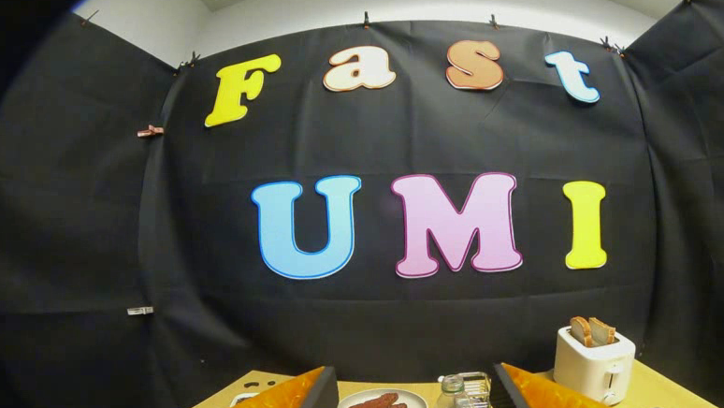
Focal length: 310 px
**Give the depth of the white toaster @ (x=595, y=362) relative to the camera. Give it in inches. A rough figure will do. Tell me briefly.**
The camera is 14 inches from the white toaster @ (x=595, y=362).

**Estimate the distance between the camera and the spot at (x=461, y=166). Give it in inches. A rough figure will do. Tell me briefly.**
I'd say 32 inches.

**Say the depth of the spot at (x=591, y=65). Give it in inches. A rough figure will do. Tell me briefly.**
The spot at (x=591, y=65) sits about 33 inches away.

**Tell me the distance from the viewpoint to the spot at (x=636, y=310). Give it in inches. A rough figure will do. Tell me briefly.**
About 25 inches.

